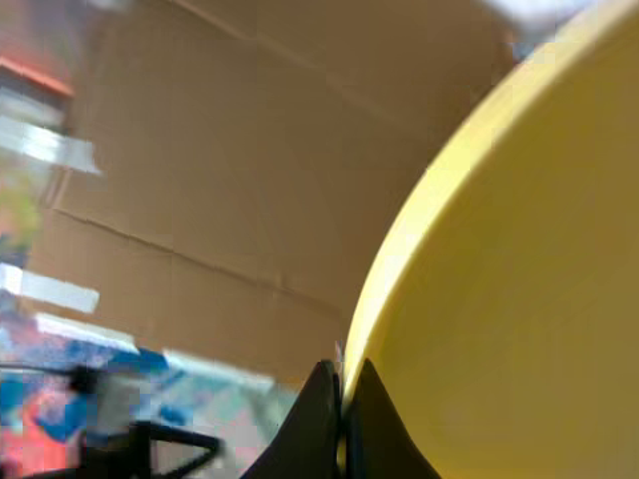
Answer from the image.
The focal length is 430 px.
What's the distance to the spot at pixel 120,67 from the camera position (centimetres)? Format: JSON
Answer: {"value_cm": 65.8}
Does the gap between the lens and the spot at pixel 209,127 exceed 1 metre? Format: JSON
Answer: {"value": false}
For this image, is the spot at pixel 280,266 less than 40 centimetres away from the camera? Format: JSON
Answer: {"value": false}
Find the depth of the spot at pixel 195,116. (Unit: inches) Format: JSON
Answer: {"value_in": 27.4}
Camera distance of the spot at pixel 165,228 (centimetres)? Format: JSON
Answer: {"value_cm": 75.8}
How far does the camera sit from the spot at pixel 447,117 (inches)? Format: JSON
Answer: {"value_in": 29.4}
